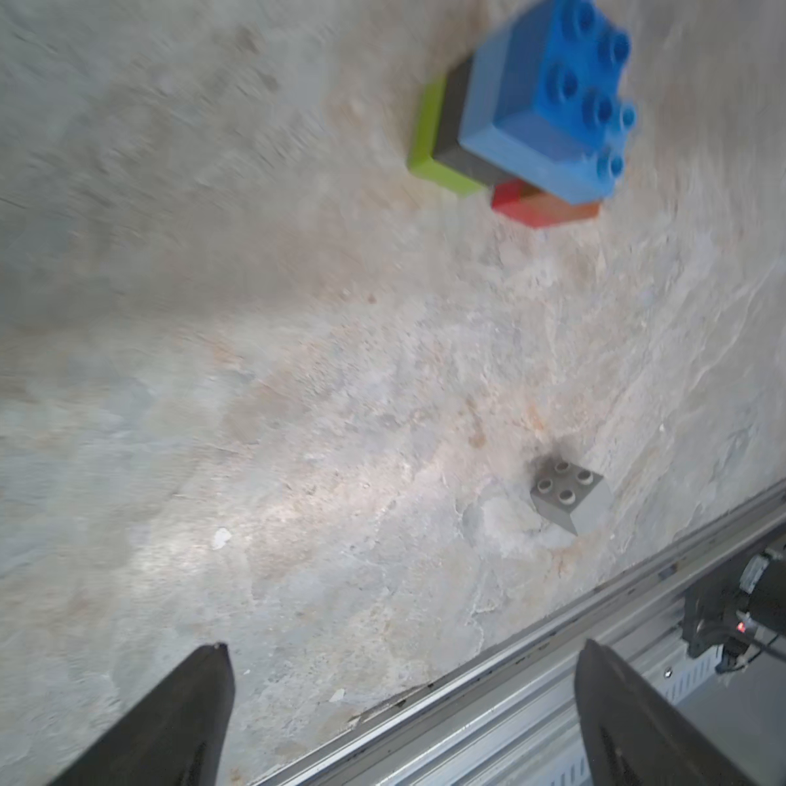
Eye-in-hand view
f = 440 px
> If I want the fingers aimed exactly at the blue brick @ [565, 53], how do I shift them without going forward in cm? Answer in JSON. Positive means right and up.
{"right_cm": 4.6, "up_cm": 11.8}
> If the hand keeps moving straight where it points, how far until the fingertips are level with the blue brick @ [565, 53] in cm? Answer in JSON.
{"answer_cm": 9.5}
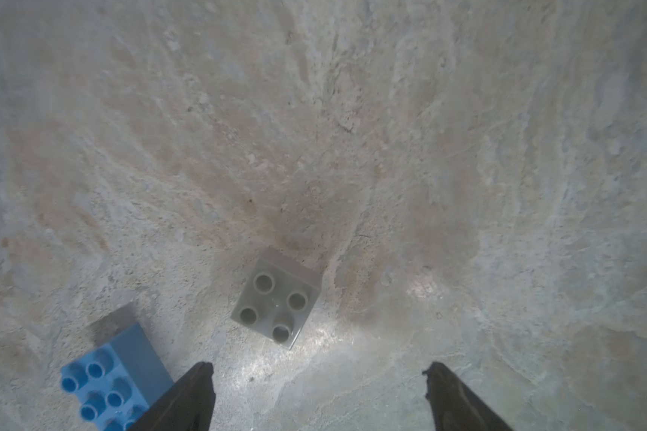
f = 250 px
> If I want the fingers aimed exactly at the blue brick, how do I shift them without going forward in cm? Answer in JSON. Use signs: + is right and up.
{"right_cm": -9.9, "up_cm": -3.0}
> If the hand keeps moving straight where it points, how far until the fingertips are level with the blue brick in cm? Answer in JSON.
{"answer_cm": 1.7}
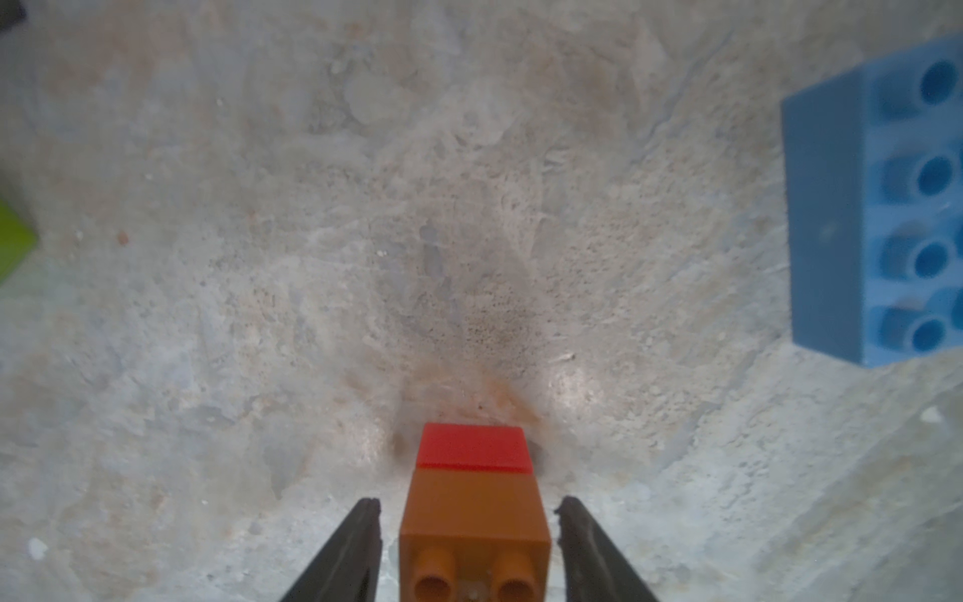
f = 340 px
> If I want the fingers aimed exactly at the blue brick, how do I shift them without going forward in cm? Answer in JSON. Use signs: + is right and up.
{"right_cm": 8.4, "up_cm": 9.2}
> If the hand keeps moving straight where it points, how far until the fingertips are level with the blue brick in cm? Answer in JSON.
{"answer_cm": 2.4}
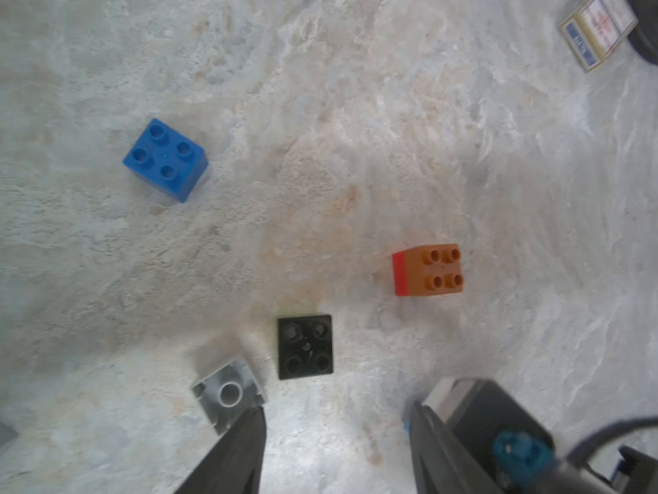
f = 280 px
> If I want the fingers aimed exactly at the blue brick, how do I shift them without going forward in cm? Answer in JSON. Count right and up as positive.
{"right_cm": -9.9, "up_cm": 6.5}
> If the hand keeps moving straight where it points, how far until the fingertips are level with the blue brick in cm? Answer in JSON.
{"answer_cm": 10.3}
